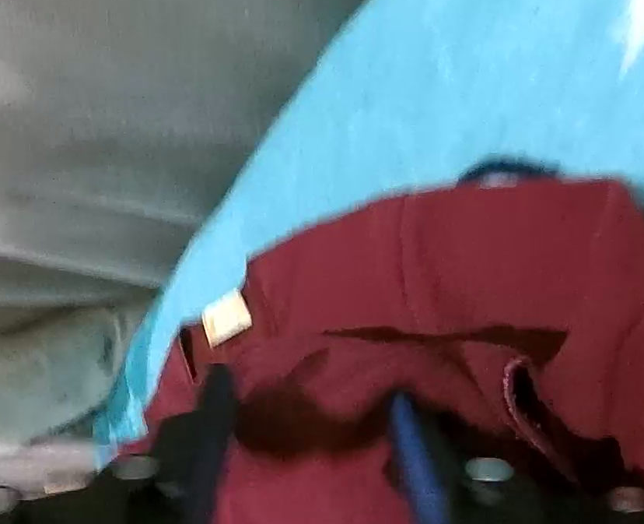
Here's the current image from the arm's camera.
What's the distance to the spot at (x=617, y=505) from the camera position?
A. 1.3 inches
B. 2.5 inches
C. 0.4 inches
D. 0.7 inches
B.

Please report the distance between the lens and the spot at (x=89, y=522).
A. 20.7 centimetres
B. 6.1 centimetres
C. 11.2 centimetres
B.

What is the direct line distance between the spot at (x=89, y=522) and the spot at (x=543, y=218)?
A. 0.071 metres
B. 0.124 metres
B.

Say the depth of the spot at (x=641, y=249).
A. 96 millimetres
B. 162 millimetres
A.

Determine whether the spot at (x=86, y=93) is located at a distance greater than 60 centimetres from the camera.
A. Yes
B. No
B.

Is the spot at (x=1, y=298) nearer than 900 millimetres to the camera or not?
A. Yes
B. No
A.

